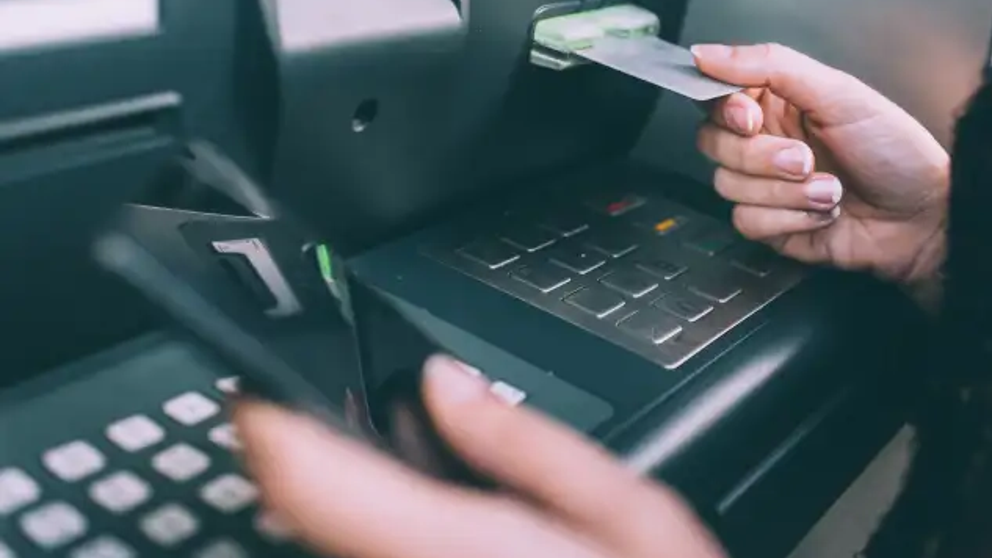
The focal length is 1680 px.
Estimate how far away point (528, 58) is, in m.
0.548
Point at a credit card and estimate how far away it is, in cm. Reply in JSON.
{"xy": [657, 66], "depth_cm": 53.8}
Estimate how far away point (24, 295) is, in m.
0.415
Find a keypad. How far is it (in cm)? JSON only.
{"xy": [622, 267], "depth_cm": 53.1}
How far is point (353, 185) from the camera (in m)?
0.501
